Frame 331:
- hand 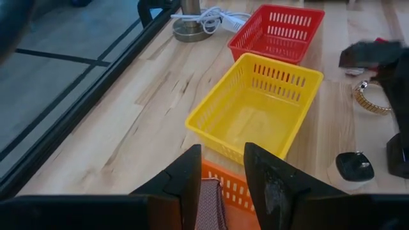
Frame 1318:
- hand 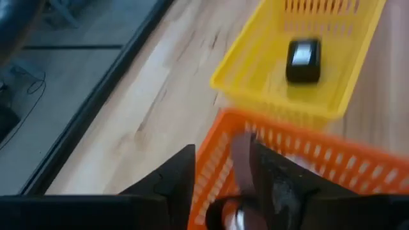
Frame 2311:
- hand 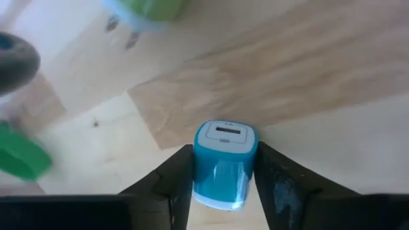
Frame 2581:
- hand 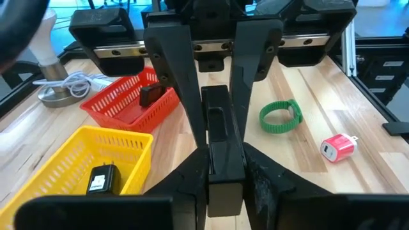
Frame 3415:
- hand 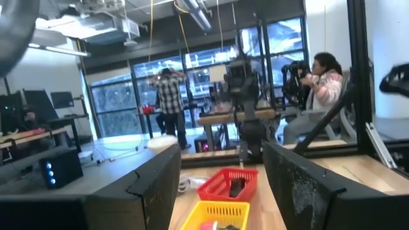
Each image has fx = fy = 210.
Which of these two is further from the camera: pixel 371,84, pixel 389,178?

Pixel 371,84.

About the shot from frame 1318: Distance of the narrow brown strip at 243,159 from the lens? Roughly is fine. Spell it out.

One hundred sixty-three millimetres.

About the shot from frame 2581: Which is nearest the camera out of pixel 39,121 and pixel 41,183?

Pixel 41,183.

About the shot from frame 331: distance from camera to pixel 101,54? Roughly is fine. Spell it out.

Two thousand one hundred fifty-seven millimetres.

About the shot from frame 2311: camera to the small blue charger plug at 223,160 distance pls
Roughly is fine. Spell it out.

Ninety-one millimetres.

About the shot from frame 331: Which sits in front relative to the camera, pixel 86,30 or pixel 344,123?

Pixel 344,123.

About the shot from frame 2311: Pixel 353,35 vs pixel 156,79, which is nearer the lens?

Pixel 353,35.

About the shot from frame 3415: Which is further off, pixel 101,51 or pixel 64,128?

Pixel 101,51.

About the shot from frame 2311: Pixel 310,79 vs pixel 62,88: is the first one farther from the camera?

Nope.

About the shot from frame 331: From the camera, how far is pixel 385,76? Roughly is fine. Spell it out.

One hundred ninety-nine millimetres.

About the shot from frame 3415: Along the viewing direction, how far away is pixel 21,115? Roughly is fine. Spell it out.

Three thousand one hundred thirty-five millimetres.

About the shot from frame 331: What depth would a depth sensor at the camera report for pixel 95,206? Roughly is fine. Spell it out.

Thirty-four millimetres.

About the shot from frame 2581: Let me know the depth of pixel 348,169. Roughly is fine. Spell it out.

Two hundred eighty-seven millimetres.

